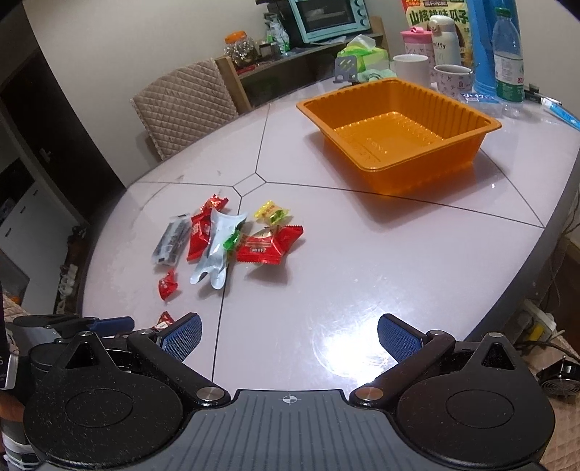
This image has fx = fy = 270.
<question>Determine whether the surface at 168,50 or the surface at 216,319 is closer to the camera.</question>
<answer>the surface at 216,319</answer>
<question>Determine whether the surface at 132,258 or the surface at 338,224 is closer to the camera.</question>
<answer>the surface at 338,224</answer>
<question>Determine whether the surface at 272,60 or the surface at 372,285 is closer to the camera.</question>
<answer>the surface at 372,285</answer>
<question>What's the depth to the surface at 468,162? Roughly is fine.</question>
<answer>30 cm</answer>
